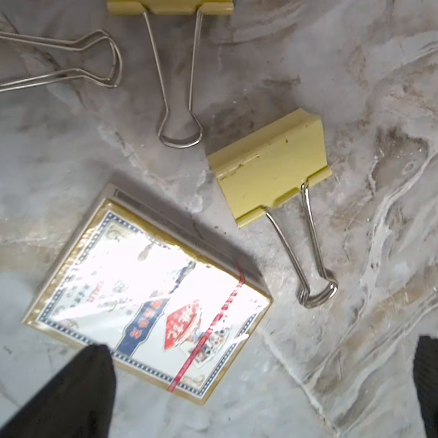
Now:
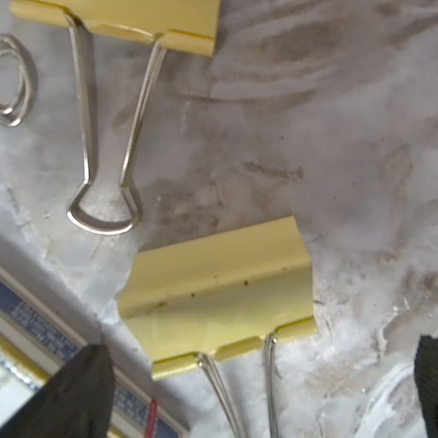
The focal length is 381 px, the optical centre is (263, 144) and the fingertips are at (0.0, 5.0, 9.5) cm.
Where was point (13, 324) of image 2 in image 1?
[145, 214]
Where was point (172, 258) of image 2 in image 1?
[234, 148]
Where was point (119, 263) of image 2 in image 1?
[196, 166]
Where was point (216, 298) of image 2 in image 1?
[270, 157]
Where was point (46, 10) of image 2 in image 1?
[129, 4]
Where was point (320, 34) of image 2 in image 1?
out of view
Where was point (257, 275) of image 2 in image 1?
[292, 134]
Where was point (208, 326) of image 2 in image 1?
[267, 182]
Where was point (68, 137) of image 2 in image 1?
[149, 89]
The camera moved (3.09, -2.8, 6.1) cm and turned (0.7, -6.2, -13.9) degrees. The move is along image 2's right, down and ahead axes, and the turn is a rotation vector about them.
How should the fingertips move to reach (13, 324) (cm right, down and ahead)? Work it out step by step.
Same point in image 1: (145, 214)
Lens distortion: small
Without the rotation = (145, 214) rotated by (-0.7, 6.2, 13.9) degrees = (175, 192)
Shift in x = 175 - 13 = 162 px
Pixels from centre = 175 - 263 = -88 px
Depth = (focal length * move right - pixels from centre * move ahead) / shift = (381 * 3.09 - (-88) * 6.1) / 162 = (1177.29 - (-536.8)) / 162 = 1714.09 / 162 = 10.6 cm
Right of the camera ~ -7.0 cm
Down from the camera ~ 4.7 cm
From the fingertips = (right, down, depth) - fingertips = (-7.0, 4.7, 10.6) - (0.0, 5.0, 9.5) = (-7.0, -0.3, 1.1) cm
Would the fingertips close on that exact spot? no
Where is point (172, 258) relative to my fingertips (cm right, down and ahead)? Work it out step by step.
Same point in image 1: (234, 148)
Lens distortion: small
Without the rotation = (234, 148) rotated by (-0.7, 6.2, 13.9) degrees = (274, 151)
Shift in y = 151 - 258 = -107 px
Pixels from centre = 151 - 144 = 7 px
Depth = (focal length * move down - pixels from centre * move ahead) / shift = (381 * (-2.8) - 7 * 6.1) / (-107) = (-1066.8 - 42.7) / (-107) = -1109.5 / (-107) = 10.4 cm
Right of the camera ~ -2.5 cm
Down from the camera ~ 2.9 cm
From the fingertips = (right, down, depth) - fingertips = (-2.5, 2.9, 10.4) - (0.0, 5.0, 9.5) = (-2.5, -2.1, 0.9) cm
Would the fingertips close on that exact spot? no
